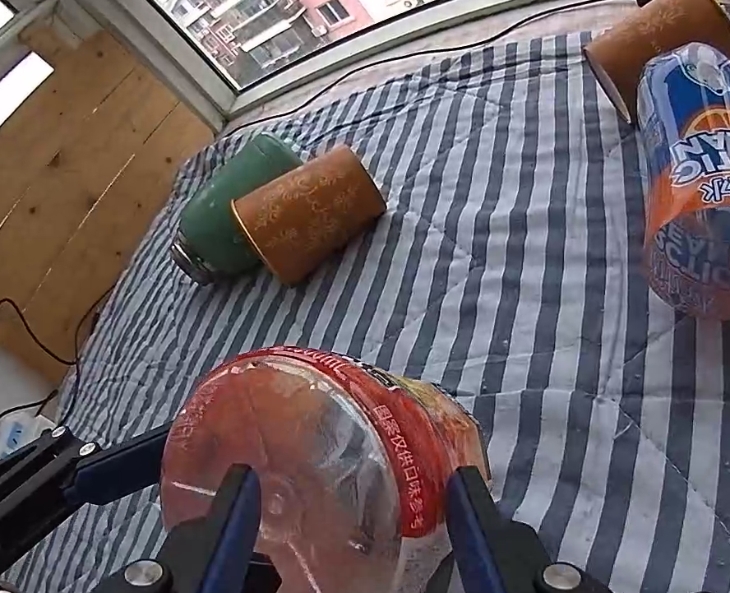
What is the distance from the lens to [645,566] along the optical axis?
133mm

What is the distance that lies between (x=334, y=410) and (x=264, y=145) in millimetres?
294

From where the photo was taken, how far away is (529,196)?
270 millimetres

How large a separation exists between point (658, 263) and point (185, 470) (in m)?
0.173

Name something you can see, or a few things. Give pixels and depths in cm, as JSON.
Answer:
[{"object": "cup", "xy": [311, 217], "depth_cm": 30.8}]

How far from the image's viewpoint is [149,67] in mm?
674

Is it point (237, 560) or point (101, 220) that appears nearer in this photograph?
point (237, 560)

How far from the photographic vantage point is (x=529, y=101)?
12.91 inches

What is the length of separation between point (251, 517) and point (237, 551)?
0.044 ft

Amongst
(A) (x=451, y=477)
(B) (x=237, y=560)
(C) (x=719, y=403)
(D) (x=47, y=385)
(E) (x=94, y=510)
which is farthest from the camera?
(D) (x=47, y=385)

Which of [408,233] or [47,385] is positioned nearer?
[408,233]

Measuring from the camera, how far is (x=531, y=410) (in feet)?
0.644

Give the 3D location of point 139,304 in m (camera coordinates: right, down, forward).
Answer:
(-0.234, 0.005, 0.493)

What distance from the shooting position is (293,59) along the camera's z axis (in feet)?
2.276

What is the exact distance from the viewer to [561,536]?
15.7cm

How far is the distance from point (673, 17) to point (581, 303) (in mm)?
171

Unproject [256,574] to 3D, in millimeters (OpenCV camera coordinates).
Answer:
(-25, 65, 104)

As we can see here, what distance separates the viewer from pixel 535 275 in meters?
0.238
